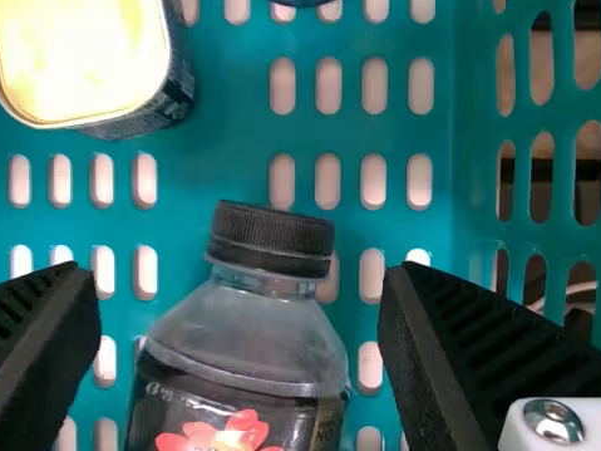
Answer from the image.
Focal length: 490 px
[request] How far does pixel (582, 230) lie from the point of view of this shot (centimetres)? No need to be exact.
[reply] 13cm
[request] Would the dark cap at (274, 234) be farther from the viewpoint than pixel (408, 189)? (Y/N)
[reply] N
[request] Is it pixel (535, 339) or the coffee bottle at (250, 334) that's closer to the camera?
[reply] pixel (535, 339)
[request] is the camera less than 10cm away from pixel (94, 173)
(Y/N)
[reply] N
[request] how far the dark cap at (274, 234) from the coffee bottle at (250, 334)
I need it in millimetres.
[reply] 29mm
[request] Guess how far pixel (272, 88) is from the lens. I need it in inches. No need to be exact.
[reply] 8in
